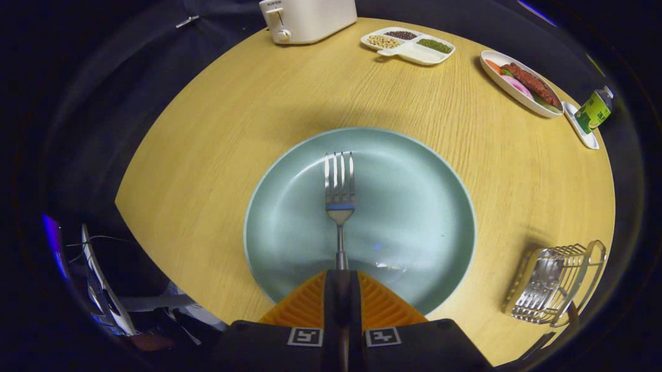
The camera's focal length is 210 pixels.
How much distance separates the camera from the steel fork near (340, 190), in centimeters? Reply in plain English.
The distance from the camera to the steel fork near (340, 190) is 18.6 centimeters.
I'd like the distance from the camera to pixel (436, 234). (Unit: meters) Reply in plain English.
The range from the camera to pixel (436, 234) is 0.162 meters.
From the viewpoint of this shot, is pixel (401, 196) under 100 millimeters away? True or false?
false
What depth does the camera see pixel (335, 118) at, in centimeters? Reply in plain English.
The estimated depth of pixel (335, 118) from the camera is 23.5 centimeters.
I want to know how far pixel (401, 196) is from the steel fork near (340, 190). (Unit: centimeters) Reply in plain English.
The distance separating pixel (401, 196) and the steel fork near (340, 190) is roughly 5.7 centimeters.
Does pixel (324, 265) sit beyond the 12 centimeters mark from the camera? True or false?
true
